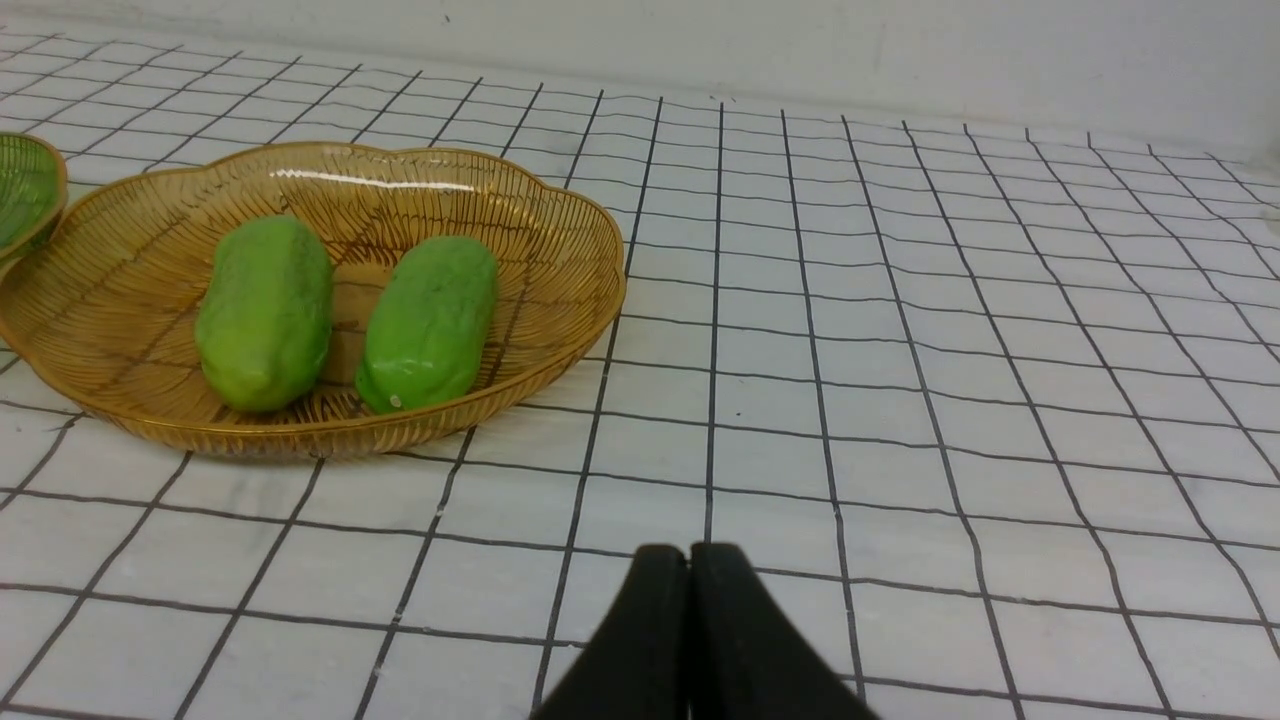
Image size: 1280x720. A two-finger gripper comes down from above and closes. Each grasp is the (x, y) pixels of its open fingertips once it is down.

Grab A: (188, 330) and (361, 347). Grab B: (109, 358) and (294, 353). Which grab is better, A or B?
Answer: A

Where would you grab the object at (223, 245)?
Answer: [[183, 343], [360, 335]]

